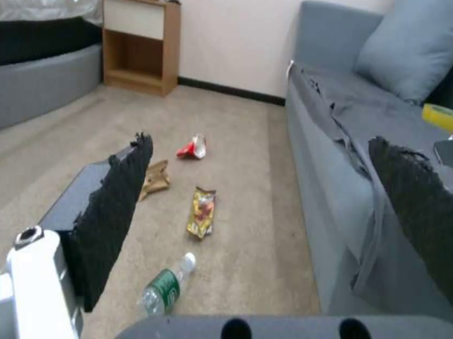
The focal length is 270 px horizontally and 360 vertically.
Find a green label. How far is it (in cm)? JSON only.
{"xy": [166, 284], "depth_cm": 56.6}
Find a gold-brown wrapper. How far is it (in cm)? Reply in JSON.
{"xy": [204, 199], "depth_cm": 91.6}
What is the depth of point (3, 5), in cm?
98.8
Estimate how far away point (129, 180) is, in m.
0.089
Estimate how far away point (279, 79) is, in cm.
194.2
